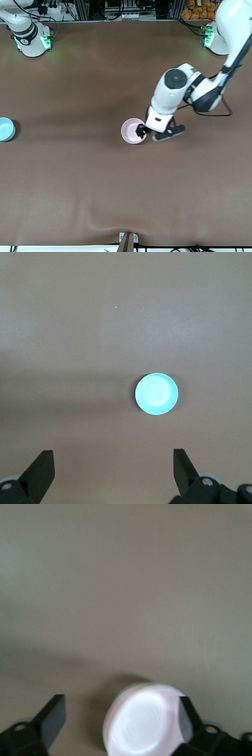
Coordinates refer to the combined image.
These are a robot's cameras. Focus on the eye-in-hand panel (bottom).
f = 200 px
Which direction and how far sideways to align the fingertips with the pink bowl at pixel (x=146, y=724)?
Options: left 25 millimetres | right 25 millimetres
right 25 millimetres
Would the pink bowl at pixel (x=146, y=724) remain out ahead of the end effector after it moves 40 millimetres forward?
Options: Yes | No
Yes
